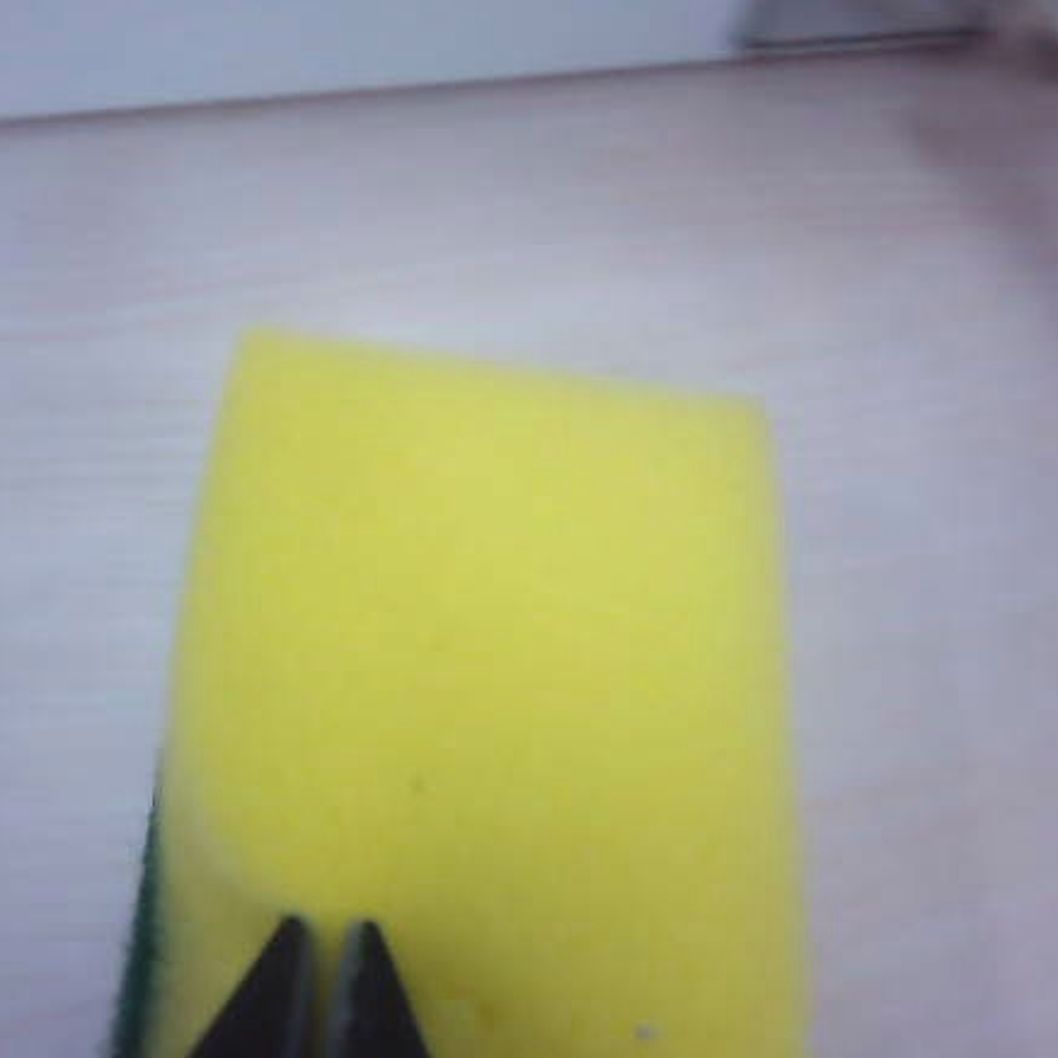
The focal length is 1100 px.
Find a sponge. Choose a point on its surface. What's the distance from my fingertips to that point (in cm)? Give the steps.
Where the fingertips would meet: at (329, 940), depth ≈ 9.5 cm
Sponge: at (478, 713), depth ≈ 13.8 cm
Ahead = object depth - fingertip depth = 13.8 - 9.5 = 4.3 cm
Right of the fingertips ≈ 1.4 cm
Down from the fingertips ≈ -1.1 cm
Total distance = √(ahead² + right² + down²) = √(4.3² + 1.4² + (-1.1)²) = 4.7 cm
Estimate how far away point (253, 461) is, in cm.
15.8
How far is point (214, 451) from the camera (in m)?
0.159
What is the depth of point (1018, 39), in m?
0.228
